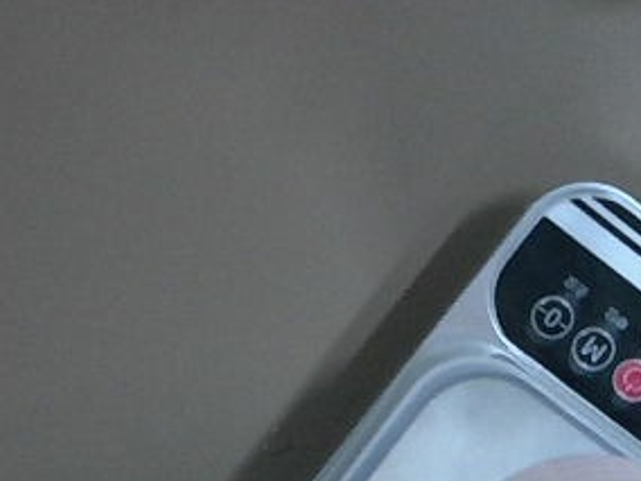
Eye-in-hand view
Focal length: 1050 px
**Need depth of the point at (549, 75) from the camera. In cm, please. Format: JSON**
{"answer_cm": 29.2}

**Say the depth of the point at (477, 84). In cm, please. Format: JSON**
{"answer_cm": 29.2}

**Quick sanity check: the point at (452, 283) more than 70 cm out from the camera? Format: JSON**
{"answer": false}

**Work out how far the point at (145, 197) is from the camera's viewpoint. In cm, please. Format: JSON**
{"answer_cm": 29.3}

